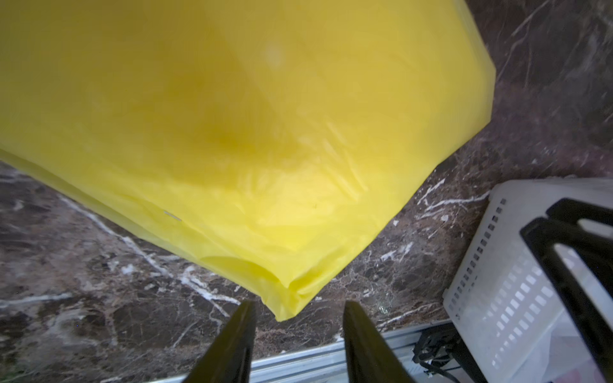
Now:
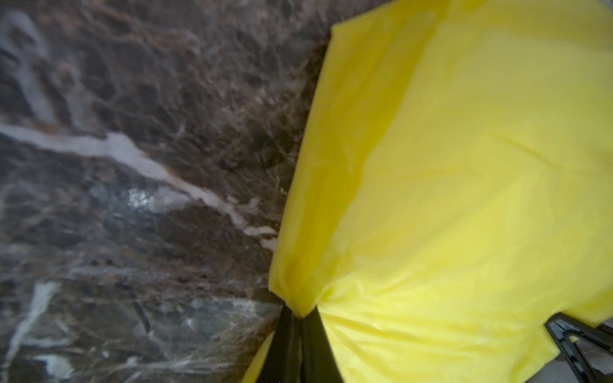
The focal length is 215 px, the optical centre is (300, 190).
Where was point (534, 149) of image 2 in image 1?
out of view
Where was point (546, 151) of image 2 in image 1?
out of view
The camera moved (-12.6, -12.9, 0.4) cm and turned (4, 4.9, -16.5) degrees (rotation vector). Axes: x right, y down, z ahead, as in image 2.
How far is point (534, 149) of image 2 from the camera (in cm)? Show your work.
Same point in image 1: out of view, so can't triangulate
Depth by eye ≈ 8.7 cm
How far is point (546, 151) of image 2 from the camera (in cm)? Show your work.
Same point in image 1: out of view, so can't triangulate
Depth by eye ≈ 8.9 cm
